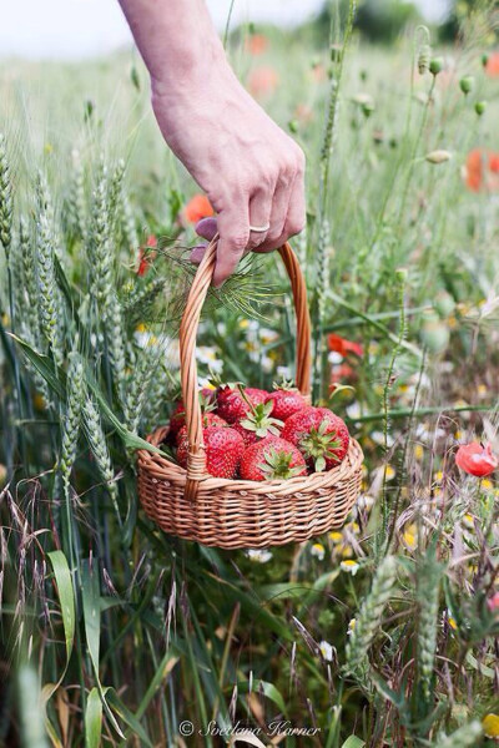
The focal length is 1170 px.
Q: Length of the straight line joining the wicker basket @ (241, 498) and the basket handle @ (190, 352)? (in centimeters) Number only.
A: 11
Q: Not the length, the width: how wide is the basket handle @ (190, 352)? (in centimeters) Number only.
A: 10
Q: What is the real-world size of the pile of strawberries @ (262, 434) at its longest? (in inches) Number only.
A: 6
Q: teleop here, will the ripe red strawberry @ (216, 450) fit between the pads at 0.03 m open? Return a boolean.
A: False
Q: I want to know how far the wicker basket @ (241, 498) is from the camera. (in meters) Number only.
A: 0.86
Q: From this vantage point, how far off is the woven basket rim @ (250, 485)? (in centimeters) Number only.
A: 85
